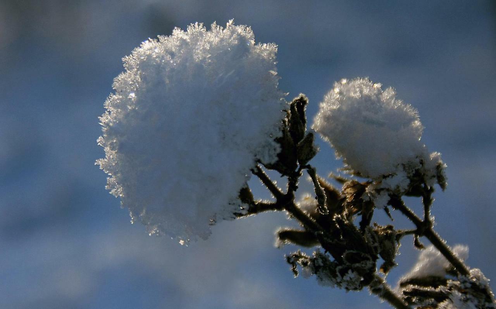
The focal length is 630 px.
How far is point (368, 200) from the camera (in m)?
0.11
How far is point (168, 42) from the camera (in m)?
0.10
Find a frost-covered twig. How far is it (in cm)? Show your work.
Pixel: (430, 236)
Endpoints: (393, 198), (468, 273)
Apparent span = sqrt((468 - 393)^2 + (273 - 198)^2) = 106 px
Physical span ≈ 2.0 cm
Distance from the camera = focal length * physical span / apparent span = 630 * 2.0 / 106 = 11.9 cm
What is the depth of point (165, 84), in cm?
9.6
